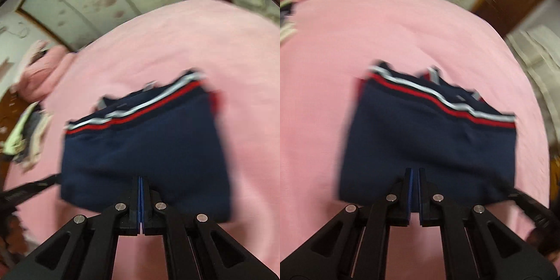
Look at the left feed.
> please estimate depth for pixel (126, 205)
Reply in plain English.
Maybe 3.1 inches.
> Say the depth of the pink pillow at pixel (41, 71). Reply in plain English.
About 41.1 inches.
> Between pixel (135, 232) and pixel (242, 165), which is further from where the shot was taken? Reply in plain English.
Looks like pixel (242, 165).
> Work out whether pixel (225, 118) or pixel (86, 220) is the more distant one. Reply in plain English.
Pixel (225, 118) is deeper.
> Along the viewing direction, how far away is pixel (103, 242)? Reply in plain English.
About 1.8 inches.
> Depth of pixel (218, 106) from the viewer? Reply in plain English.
It's 6.5 inches away.
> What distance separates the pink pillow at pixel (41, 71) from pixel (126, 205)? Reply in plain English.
About 66.7 inches apart.
